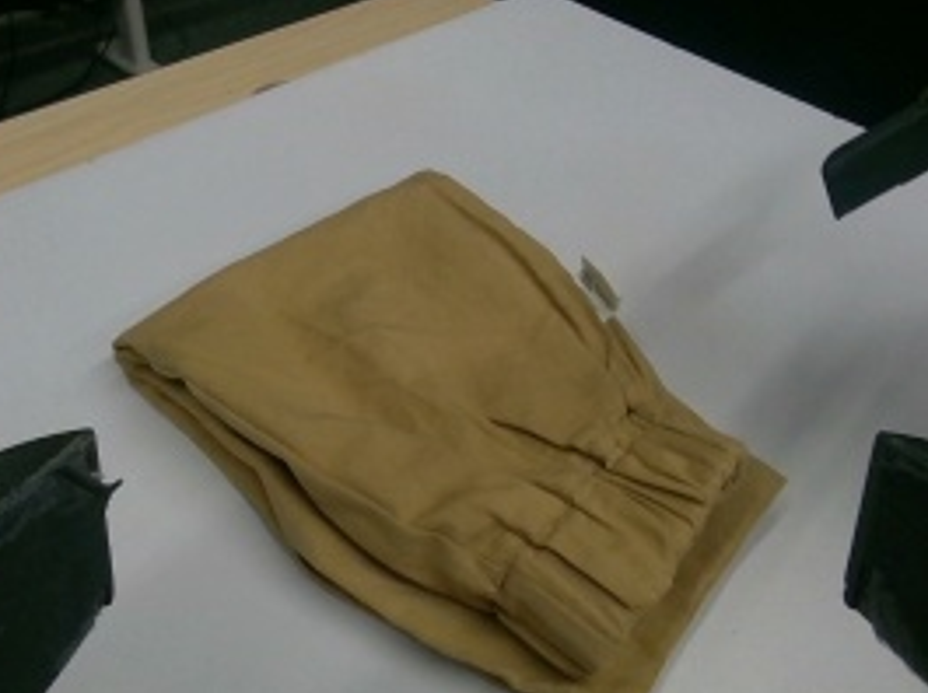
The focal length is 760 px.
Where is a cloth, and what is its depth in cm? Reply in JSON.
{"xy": [442, 425], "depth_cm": 27.3}
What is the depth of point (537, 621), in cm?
22.7
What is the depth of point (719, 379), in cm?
33.7
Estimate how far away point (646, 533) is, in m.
0.234
